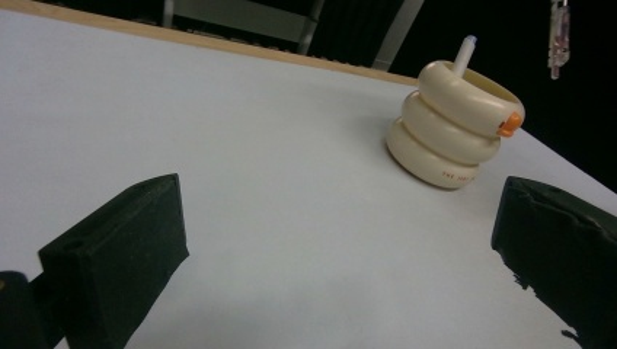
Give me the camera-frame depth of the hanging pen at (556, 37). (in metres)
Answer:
0.246 m.
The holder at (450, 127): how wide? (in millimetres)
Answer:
Maybe 97 mm.
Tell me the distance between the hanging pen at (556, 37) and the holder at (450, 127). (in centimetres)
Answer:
It's about 10.1 cm.
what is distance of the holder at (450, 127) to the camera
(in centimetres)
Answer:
The depth is 28.0 cm.
